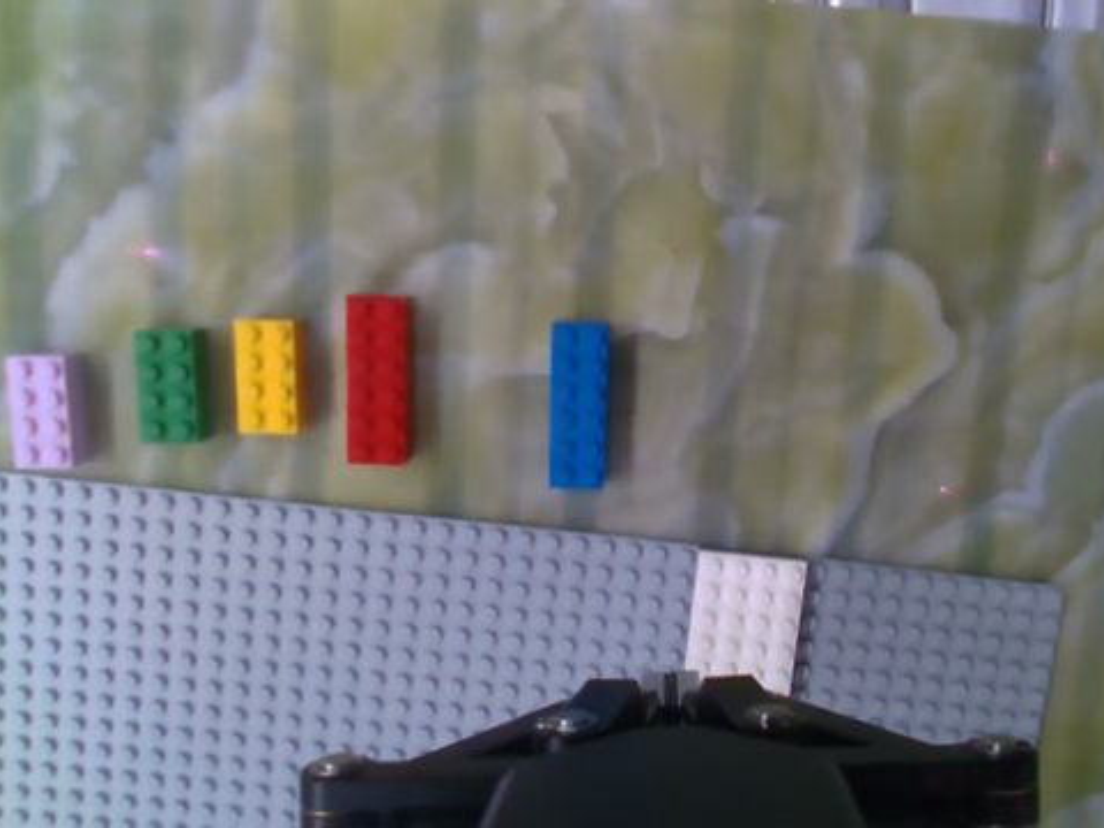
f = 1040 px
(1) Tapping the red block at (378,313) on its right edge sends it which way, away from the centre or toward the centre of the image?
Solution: away from the centre
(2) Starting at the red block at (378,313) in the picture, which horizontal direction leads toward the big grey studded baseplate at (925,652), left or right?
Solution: right
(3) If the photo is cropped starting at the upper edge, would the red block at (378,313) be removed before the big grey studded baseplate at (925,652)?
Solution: yes
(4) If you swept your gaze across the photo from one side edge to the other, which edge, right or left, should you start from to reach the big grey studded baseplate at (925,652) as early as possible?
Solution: right
